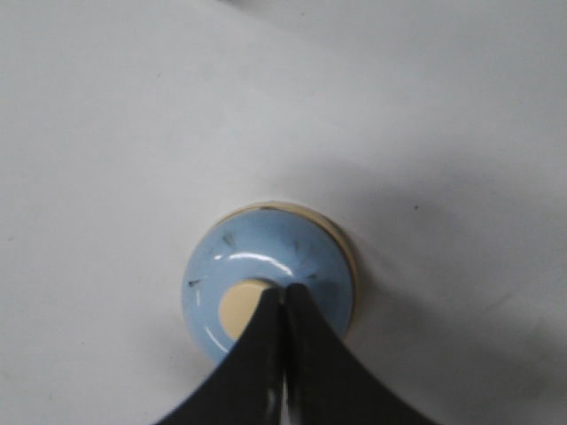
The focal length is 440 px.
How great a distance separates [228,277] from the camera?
0.135 meters

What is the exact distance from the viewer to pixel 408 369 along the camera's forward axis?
16.9 centimetres

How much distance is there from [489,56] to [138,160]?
14.1 centimetres

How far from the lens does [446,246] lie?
16.6cm

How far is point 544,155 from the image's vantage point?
0.161m

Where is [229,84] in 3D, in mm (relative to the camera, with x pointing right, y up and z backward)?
(-21, 47, -175)

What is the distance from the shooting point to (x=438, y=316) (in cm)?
16.7

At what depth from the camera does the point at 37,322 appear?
0.187m

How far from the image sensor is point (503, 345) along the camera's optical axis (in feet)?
0.540

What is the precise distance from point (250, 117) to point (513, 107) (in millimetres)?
98

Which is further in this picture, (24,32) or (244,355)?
(24,32)

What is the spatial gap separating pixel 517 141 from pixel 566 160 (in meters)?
0.018

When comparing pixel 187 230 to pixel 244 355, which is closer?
pixel 244 355

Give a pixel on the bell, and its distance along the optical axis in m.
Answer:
[258,243], 0.137 m

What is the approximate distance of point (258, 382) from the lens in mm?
72

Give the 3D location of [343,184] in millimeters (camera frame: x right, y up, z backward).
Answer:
(24, 7, -170)

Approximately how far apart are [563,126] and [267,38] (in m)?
0.115

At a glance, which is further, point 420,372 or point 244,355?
point 420,372
